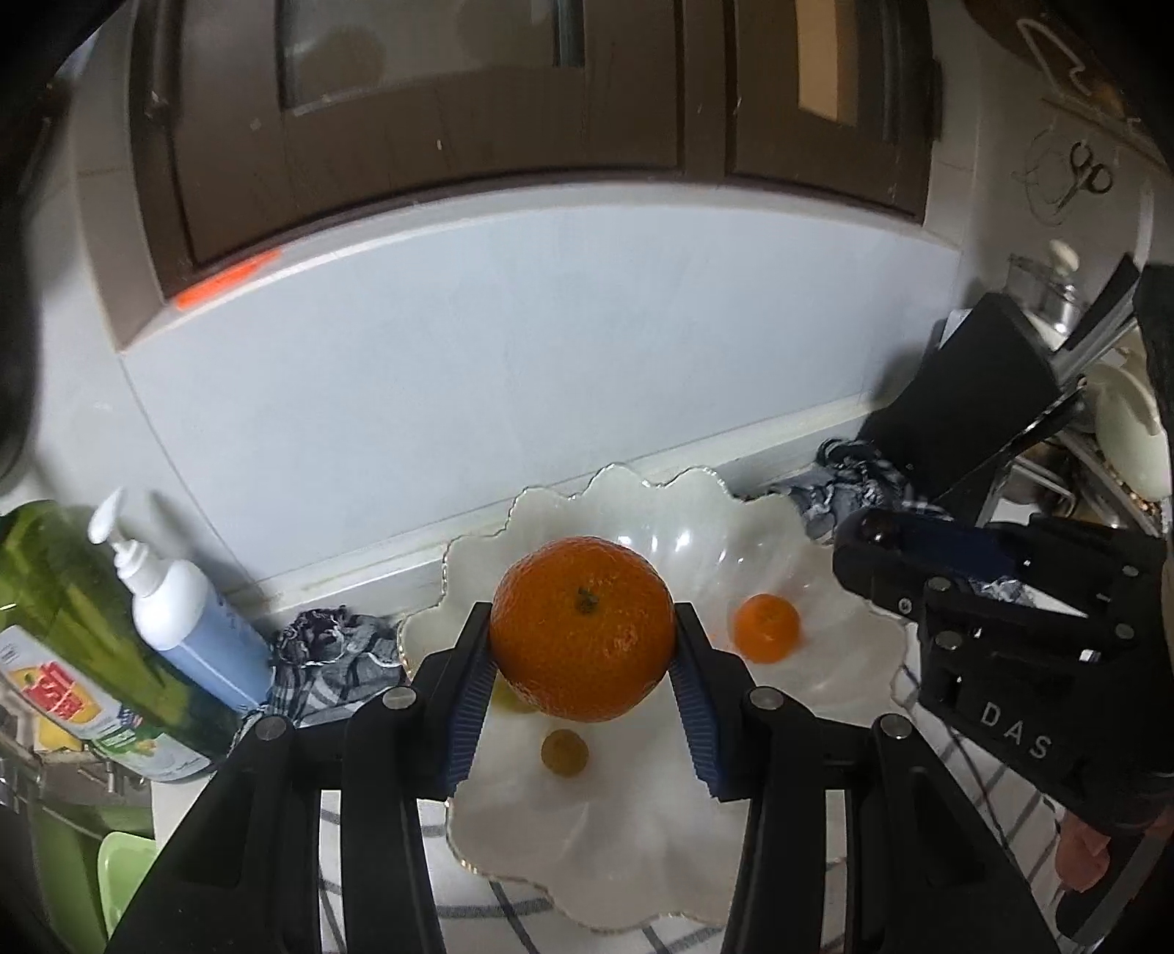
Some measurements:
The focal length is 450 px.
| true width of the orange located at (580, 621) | 1.7 inches |
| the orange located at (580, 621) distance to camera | 3.6 inches |
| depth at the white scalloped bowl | 7.4 inches |
